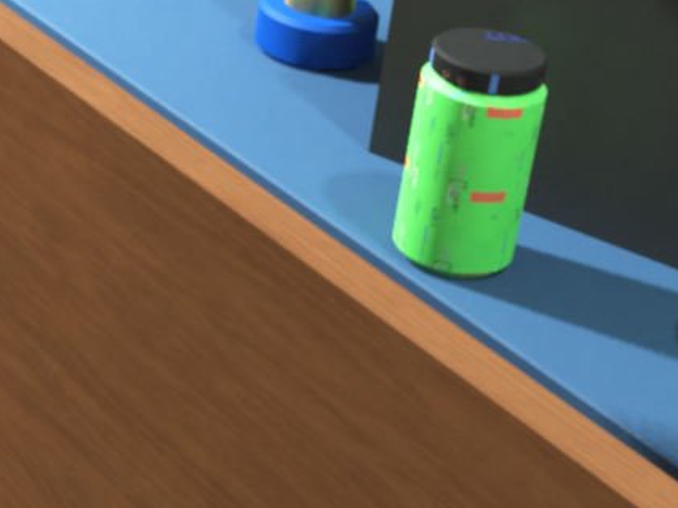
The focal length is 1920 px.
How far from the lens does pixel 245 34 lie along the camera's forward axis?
4.570ft

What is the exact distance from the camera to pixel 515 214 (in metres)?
1.099

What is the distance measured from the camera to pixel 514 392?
23.17 inches

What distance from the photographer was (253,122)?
1259 millimetres

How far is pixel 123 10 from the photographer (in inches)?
55.17

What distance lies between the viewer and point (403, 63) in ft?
3.954

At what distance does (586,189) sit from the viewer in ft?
3.836

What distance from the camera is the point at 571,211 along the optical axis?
118.0 cm

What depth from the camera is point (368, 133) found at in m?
1.269
